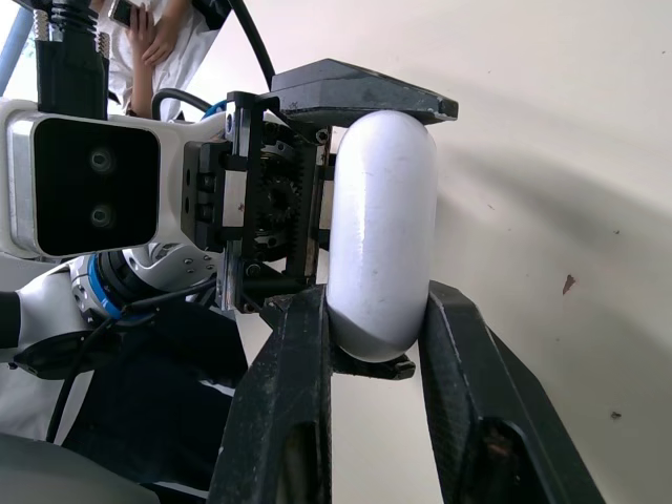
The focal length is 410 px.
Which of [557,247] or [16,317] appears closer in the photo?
[557,247]

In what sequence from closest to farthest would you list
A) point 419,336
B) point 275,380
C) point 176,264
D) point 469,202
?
point 275,380
point 419,336
point 469,202
point 176,264

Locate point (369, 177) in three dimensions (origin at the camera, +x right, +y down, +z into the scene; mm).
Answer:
(6, -14, 78)

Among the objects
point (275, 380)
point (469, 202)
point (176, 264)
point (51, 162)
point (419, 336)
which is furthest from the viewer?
point (176, 264)

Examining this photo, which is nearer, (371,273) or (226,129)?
(371,273)

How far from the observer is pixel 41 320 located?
0.935ft

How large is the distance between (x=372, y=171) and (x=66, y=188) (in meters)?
0.101

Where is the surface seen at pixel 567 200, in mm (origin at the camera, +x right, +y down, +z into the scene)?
(86, -20, 152)

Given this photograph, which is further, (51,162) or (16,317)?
(16,317)

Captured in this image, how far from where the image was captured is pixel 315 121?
12.8 centimetres

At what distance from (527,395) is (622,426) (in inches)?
3.31

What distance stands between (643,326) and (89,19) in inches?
8.06

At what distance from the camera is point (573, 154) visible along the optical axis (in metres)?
0.155

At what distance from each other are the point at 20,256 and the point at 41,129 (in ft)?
0.134

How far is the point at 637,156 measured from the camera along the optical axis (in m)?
0.139

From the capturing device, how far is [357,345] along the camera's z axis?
0.260ft

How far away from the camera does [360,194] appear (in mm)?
78

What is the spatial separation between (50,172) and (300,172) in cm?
7.8

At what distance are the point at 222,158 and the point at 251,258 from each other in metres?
0.037

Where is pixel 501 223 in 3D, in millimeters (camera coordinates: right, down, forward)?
(67, -13, 169)

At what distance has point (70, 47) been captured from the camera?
0.134 metres

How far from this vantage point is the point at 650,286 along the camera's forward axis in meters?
0.125

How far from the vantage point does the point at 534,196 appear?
6.36 inches
